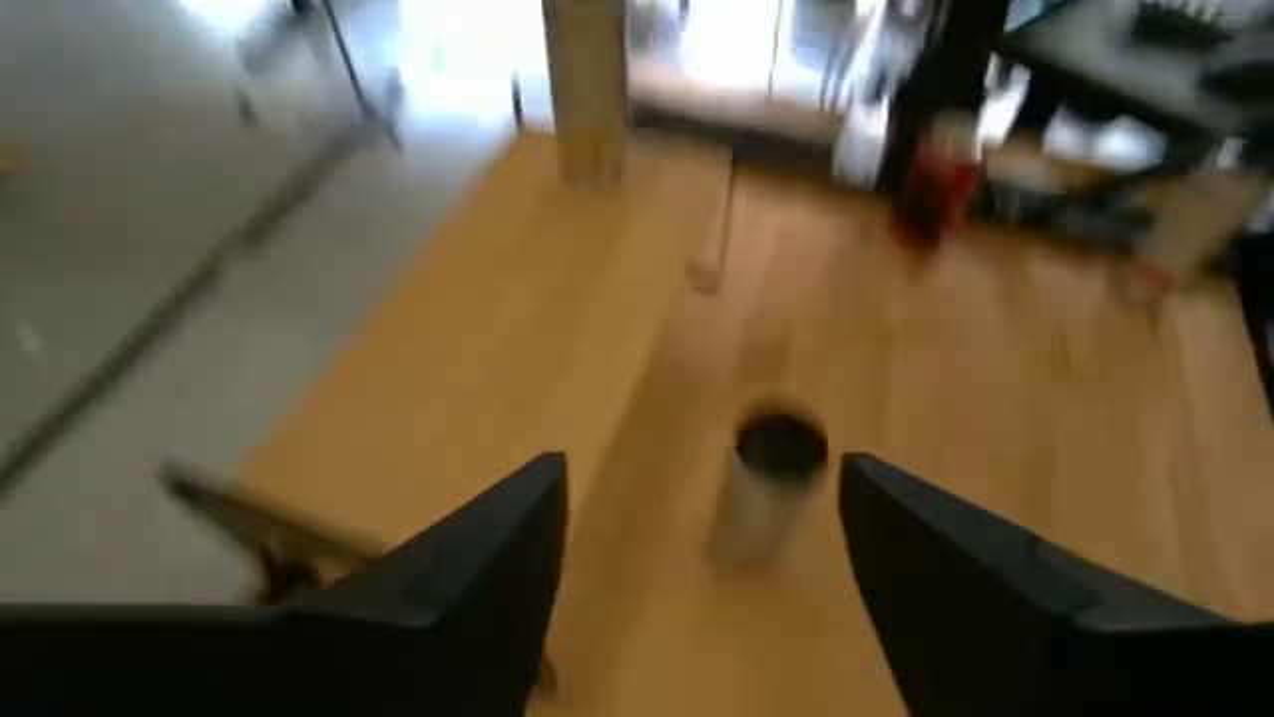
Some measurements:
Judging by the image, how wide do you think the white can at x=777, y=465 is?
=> About 4.9 centimeters.
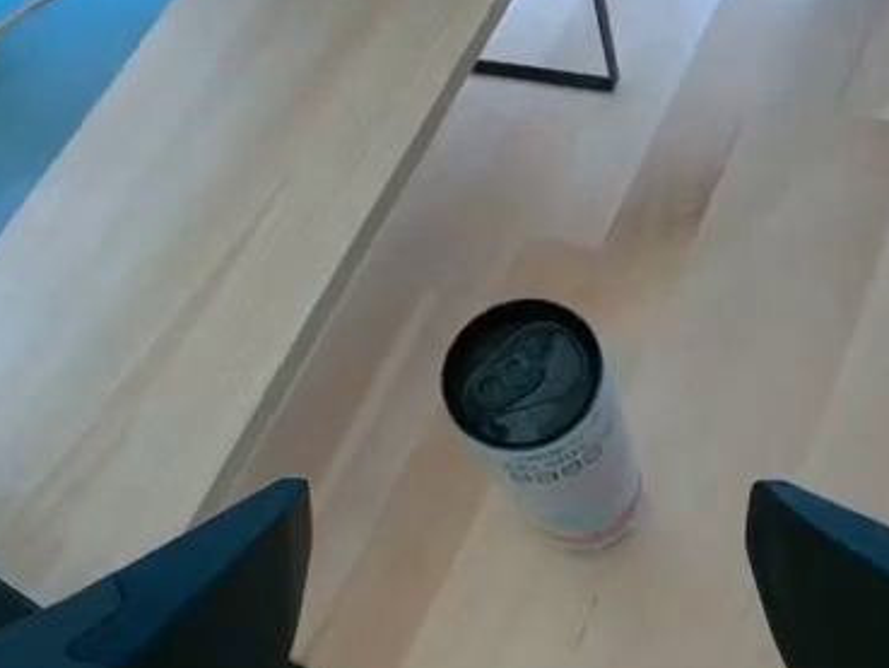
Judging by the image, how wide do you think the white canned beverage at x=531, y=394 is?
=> About 4.7 centimeters.
